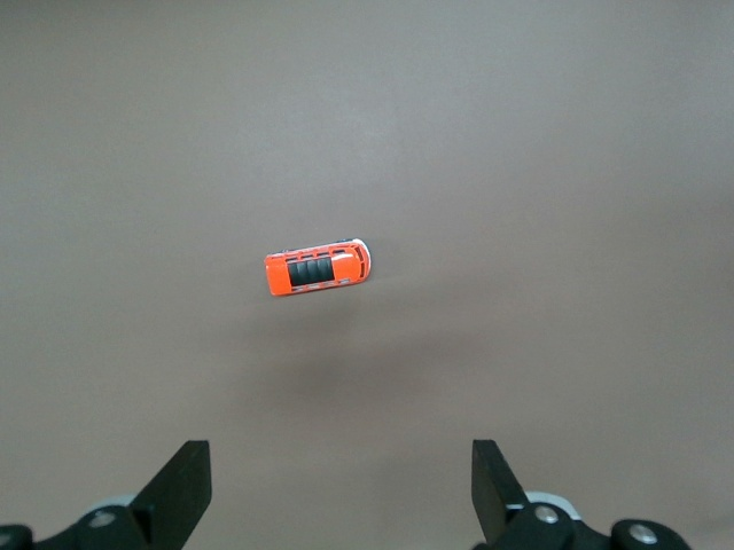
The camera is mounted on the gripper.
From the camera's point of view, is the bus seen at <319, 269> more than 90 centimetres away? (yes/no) No.
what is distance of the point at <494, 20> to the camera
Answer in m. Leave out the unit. 0.517
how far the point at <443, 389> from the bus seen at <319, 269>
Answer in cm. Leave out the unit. 23.7
